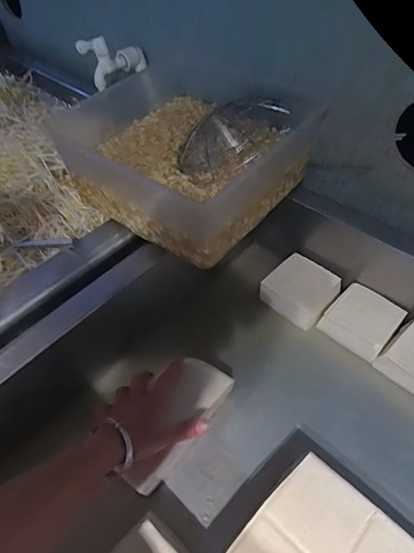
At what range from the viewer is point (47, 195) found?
732 millimetres

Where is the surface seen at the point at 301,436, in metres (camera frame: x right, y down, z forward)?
(0.128, 0.215, 0.557)

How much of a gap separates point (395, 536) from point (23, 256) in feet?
2.00

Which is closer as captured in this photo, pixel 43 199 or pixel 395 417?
pixel 395 417

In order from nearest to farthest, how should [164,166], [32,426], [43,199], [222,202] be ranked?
[222,202] < [32,426] < [164,166] < [43,199]

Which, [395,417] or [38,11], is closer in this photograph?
[395,417]

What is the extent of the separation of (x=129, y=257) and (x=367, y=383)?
1.296ft

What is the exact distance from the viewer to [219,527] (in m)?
0.50

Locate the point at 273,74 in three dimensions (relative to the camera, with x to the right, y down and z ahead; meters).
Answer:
(0.105, -0.318, 0.649)

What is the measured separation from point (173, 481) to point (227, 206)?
353 millimetres

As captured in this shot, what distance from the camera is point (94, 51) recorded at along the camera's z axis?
28.46 inches

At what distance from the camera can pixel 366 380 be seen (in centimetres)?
60.8

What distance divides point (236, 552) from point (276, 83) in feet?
2.05

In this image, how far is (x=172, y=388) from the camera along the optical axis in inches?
19.83

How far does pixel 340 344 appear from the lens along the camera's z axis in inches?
25.26

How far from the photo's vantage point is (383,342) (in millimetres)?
596

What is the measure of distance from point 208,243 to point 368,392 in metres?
0.32

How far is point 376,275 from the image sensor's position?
673mm

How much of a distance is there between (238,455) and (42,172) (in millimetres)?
572

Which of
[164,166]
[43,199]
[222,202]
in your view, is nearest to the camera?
[222,202]

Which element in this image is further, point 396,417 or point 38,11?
point 38,11

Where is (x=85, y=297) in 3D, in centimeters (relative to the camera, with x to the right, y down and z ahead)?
(-16.6, 2.8, 56.4)

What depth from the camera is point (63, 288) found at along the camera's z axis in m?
0.58
